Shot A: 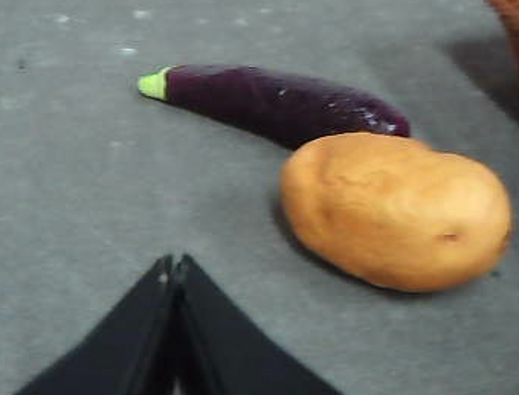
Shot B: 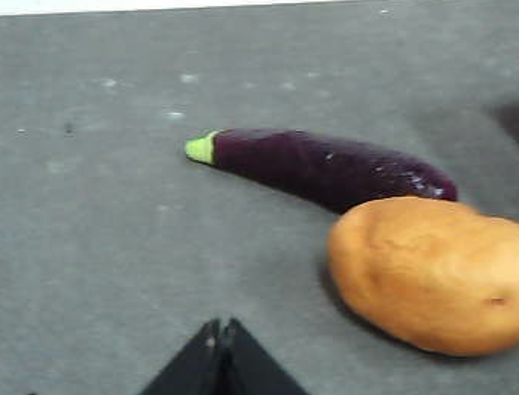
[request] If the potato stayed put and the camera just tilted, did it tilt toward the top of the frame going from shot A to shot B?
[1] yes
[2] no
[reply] 1
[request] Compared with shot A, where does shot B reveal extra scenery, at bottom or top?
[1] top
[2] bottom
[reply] 1
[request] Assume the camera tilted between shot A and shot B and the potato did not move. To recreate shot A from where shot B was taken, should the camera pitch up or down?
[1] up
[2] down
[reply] 2
